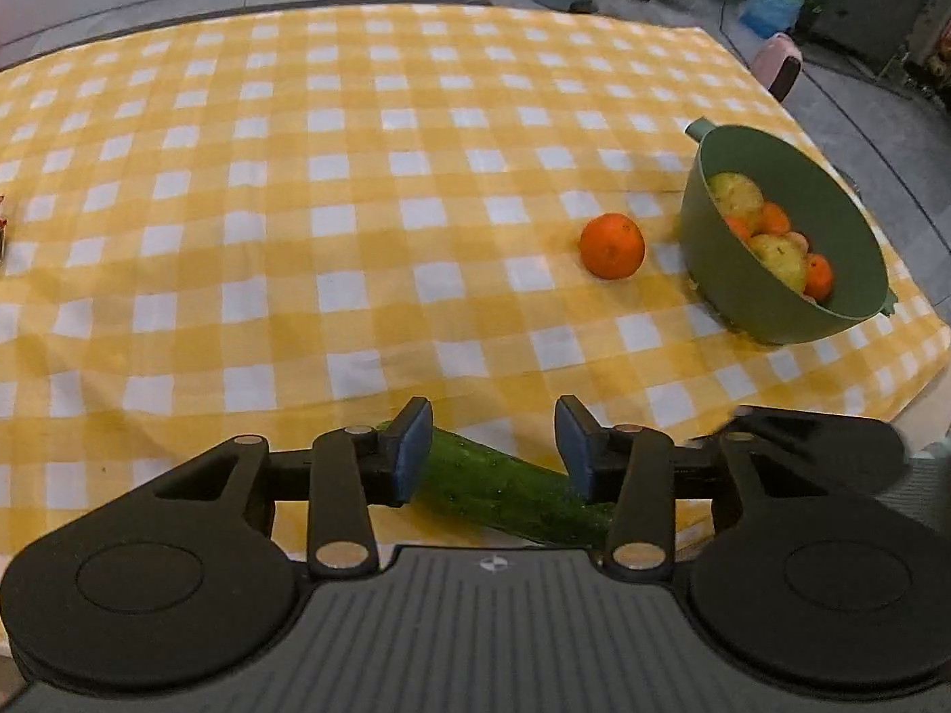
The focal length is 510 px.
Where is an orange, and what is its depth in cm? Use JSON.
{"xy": [612, 244], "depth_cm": 33.2}
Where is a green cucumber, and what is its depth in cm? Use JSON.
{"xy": [473, 482], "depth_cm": 22.2}
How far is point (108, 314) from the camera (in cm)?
25.1
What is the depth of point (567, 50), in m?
0.54
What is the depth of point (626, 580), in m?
0.06
